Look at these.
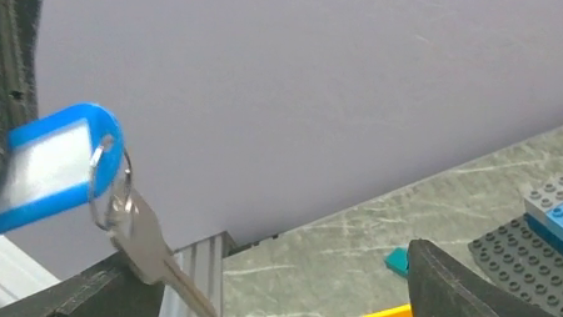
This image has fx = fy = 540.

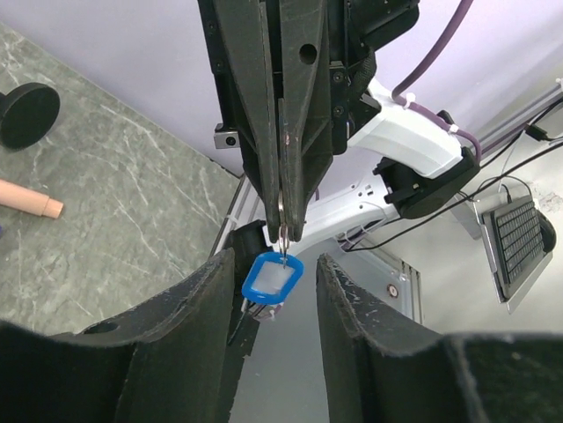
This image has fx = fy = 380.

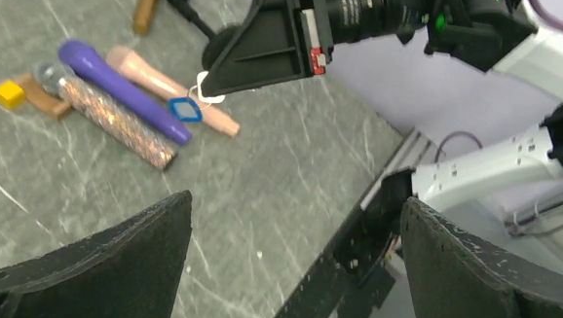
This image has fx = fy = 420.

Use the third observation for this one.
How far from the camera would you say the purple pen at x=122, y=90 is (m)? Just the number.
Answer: 0.662
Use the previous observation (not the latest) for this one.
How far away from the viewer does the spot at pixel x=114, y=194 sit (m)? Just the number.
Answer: 0.650
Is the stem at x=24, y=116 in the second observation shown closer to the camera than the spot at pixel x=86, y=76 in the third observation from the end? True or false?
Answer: True
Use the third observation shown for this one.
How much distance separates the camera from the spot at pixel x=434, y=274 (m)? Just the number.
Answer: 0.104
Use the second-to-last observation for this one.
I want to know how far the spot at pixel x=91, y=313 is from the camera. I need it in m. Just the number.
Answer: 0.530
